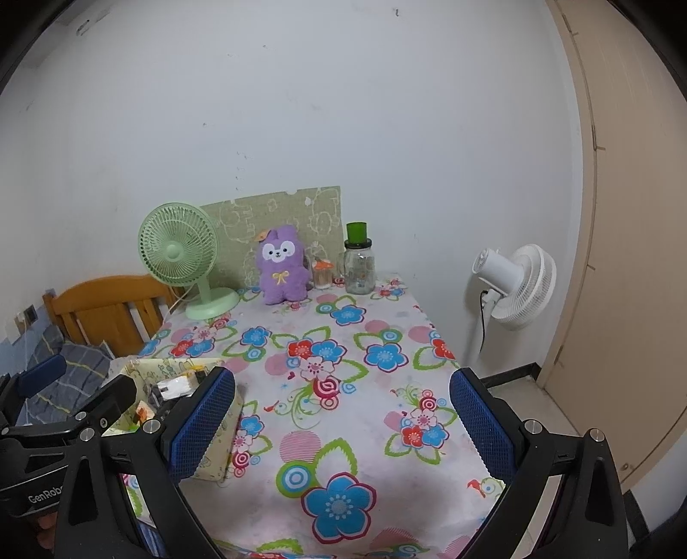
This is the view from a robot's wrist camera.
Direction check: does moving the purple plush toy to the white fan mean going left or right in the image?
Right.
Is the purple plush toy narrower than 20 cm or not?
Yes.
